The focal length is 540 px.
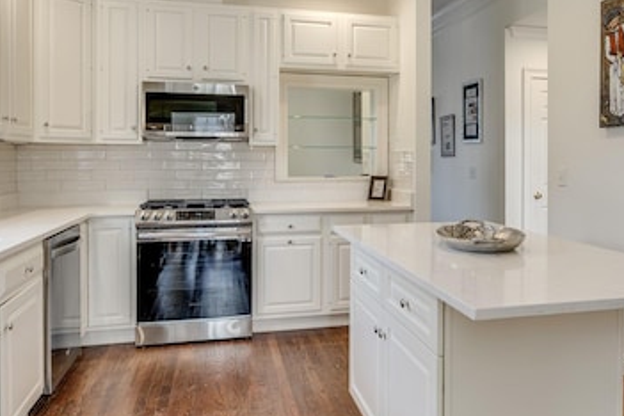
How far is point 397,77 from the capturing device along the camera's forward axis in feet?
14.1

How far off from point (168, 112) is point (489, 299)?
3.03m

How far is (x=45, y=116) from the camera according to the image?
3.62 meters

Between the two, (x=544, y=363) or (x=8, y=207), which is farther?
(x=8, y=207)

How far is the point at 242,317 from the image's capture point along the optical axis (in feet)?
12.4

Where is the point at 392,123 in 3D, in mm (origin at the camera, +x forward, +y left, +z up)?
(4469, -690, 723)

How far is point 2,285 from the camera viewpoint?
2333mm

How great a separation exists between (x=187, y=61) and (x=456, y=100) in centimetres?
304

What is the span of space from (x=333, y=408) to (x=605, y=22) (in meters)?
2.62

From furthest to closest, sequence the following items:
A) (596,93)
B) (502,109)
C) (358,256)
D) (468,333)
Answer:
(502,109), (596,93), (358,256), (468,333)

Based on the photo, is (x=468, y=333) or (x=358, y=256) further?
(x=358, y=256)

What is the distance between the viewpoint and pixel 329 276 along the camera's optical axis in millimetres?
3960

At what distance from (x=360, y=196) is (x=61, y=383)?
2.47 metres

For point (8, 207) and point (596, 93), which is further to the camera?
point (8, 207)

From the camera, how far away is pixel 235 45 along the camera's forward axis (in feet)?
12.9

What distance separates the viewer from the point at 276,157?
4399mm

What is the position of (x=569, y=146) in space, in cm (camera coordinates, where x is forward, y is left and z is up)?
(331, -167, 40)

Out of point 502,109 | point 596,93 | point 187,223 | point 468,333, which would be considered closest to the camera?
point 468,333

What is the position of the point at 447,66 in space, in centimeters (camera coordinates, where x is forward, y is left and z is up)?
(585, -154, 160)

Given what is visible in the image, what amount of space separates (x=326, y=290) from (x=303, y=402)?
1176 millimetres

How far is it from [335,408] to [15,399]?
1426 millimetres

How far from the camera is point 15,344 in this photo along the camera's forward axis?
2478 mm

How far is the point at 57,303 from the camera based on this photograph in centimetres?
307
